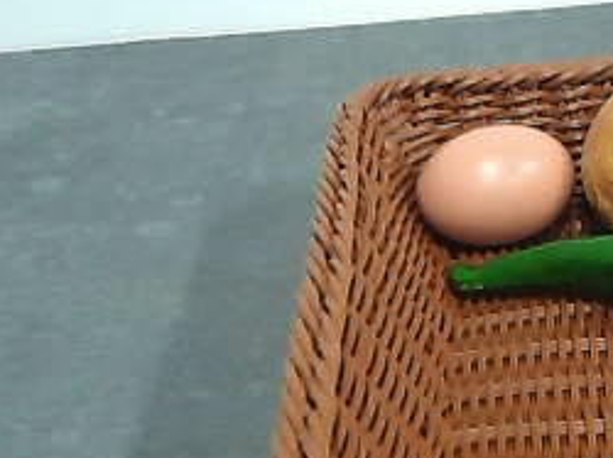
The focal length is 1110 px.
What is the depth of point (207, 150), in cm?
54.5
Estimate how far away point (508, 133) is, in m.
0.408
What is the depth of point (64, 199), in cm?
50.3
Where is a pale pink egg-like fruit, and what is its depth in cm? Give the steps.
Location: (498, 184)
Edge pixels: (418, 184), (572, 184)
Size in pixels = 572 - 418 = 154 px
Actual size ~ 5.6 cm
Distance from the camera = focal length * actual size / size in pixels = 1110 * 5.6 / 154 = 40.4 cm
